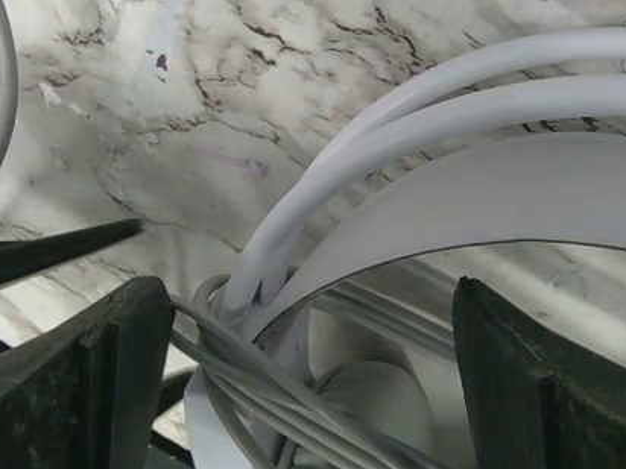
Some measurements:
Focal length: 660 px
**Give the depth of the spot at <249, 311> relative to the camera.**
The spot at <249, 311> lies at roughly 15.3 centimeters from the camera.

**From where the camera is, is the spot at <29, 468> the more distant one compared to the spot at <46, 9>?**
no

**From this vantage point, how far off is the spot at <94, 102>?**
Measured from the camera, the spot at <94, 102> is 19.7 centimeters away.

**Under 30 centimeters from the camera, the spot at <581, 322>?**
yes

